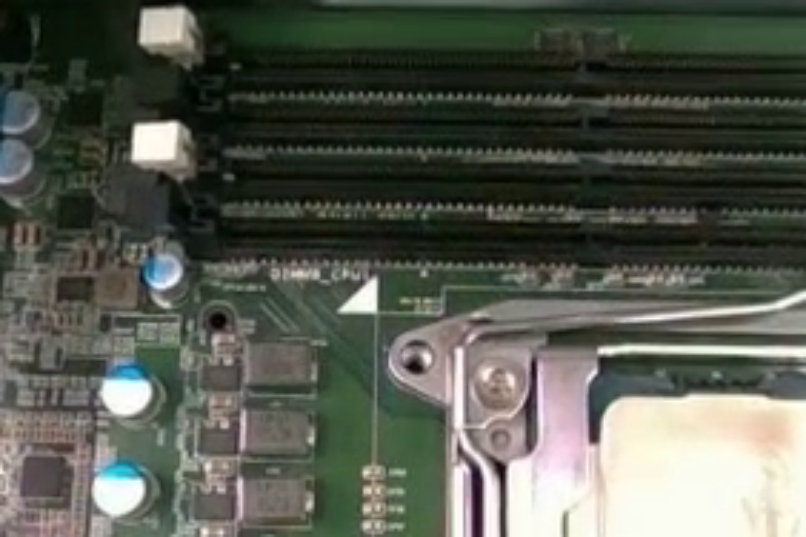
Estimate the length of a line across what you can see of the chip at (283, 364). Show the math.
Actual span: about 1.1 cm
Endpoints: (244, 364), (315, 364)
Span in pixels = 315 - 244 = 71 px
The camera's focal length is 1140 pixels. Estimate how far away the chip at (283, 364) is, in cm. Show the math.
Depth = focal length * actual span / span in pixels = 1140 * 1.1 / 71 = 17.7 cm
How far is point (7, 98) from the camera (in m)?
0.188
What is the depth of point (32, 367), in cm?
18.3
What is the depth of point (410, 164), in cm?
18.9
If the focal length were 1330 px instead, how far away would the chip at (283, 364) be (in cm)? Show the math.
Depth = focal length * actual span / span in pixels = 1330 * 1.1 / 71 = 20.6 cm
